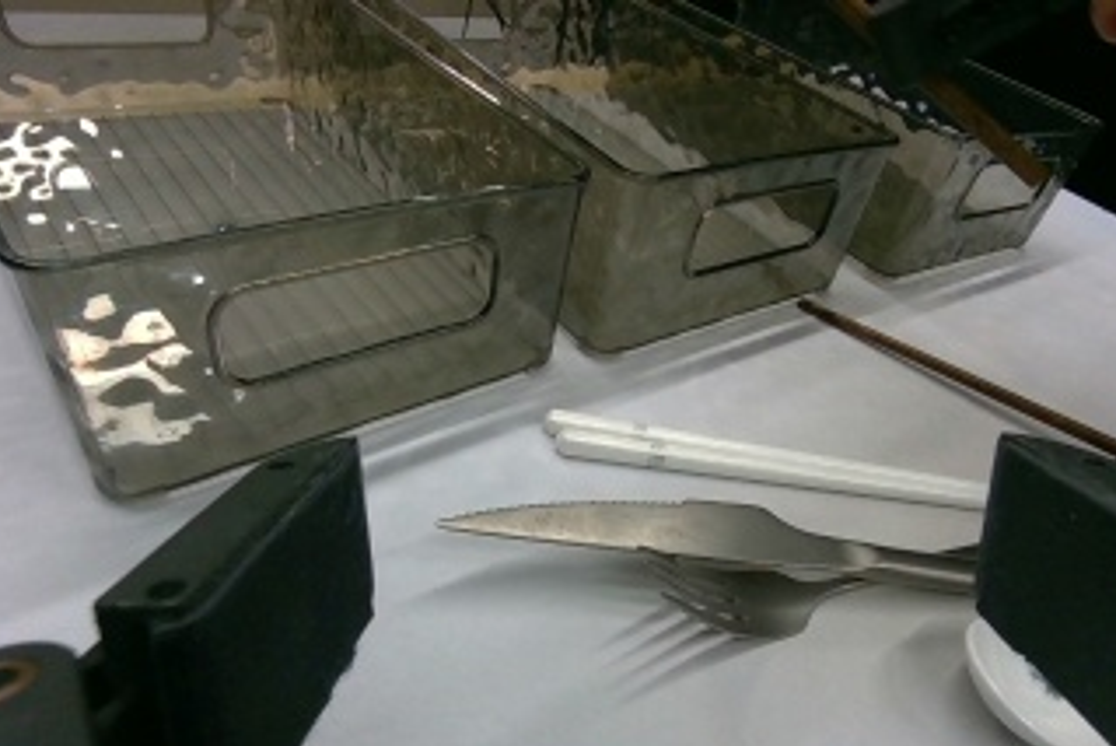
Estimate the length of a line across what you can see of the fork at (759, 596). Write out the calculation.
True span ≈ 1.9 cm
Edges: (756, 634), (762, 571)
Apparent span = √((762 − 756)² + (634 − 571)²) = 63 px
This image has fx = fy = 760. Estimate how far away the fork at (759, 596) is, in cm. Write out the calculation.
Depth = focal length × true span / apparent span = 760 × 1.9 / 63 = 22.9 cm
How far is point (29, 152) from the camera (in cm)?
32.3
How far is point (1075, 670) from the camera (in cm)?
8.5
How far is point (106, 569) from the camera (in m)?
0.190
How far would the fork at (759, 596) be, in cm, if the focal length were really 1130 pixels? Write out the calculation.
Depth = focal length × true span / apparent span = 1130 × 1.9 / 63 = 34.1 cm
